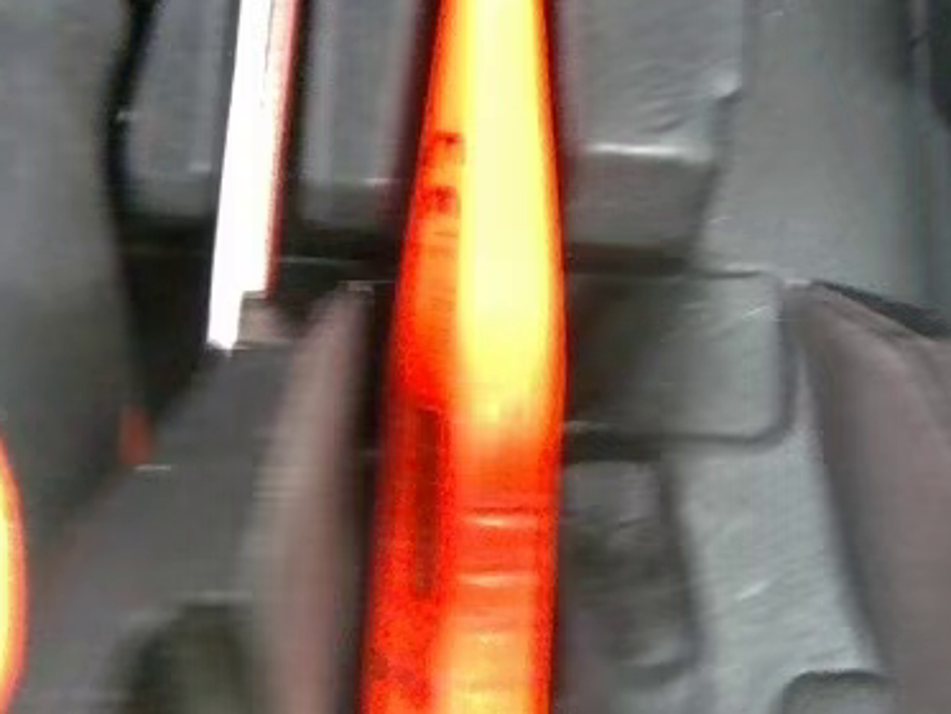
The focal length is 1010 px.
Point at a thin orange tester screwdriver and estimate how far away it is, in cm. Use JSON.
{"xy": [460, 615], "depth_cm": 9.4}
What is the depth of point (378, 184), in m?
0.092
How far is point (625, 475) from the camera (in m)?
0.103
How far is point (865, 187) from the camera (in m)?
0.115
